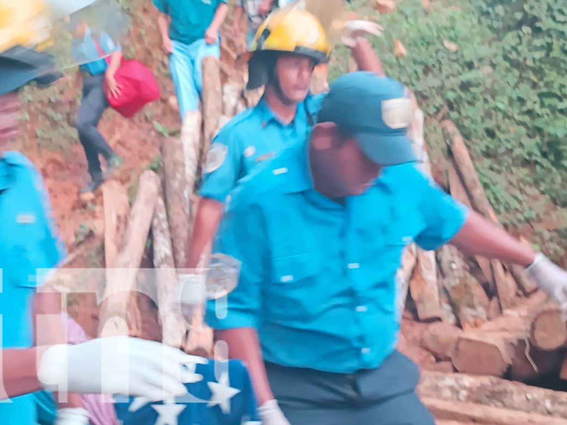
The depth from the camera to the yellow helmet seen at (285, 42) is 2.9 m.
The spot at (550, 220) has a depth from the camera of 3.3 m.
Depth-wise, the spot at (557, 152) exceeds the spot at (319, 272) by 1.2 m.
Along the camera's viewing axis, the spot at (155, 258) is 3.5 m out.
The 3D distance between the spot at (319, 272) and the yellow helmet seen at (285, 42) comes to 0.9 m.
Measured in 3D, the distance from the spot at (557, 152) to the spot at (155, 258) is 1.5 m.
